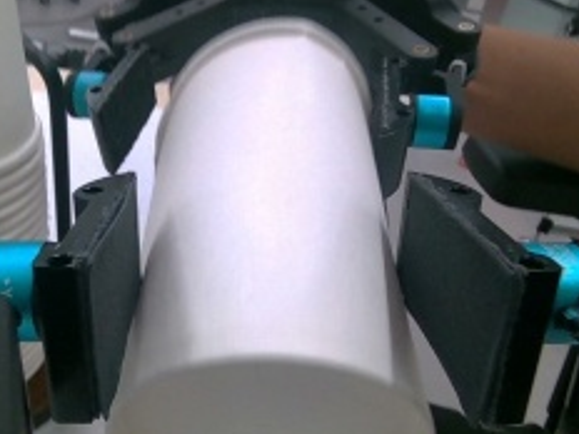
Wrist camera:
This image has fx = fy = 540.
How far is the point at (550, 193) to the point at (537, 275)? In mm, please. About 315 millimeters, straight-line.
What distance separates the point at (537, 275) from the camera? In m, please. 0.076 meters from the camera.
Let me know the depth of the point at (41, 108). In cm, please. The point at (41, 108) sits about 45.1 centimeters away.
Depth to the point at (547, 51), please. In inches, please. It's 12.8 inches away.
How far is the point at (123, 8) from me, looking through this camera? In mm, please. I'd estimate 182 millimeters.
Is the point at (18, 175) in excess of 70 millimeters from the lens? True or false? True
